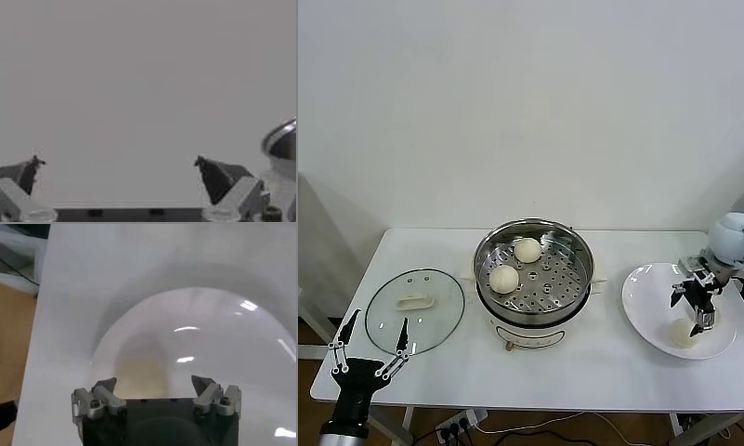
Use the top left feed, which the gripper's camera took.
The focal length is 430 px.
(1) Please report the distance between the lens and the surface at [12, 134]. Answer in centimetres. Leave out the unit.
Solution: 70.9
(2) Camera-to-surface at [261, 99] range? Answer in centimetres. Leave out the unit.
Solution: 74.4
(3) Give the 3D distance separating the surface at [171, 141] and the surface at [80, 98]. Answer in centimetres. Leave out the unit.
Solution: 16.8
